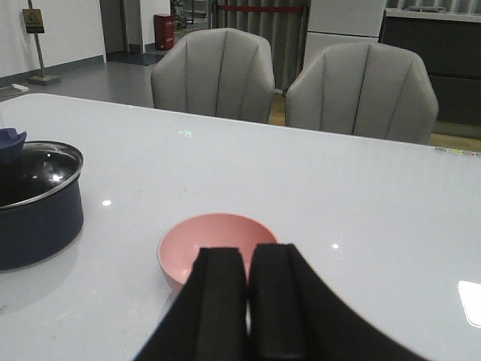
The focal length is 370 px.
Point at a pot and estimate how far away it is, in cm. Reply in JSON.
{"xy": [40, 203], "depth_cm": 42.1}
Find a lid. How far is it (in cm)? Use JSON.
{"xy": [47, 165], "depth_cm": 48.2}
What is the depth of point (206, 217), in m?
0.463
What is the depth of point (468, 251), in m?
0.515
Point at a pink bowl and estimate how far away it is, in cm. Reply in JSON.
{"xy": [214, 229], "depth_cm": 45.8}
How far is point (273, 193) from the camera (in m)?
0.633
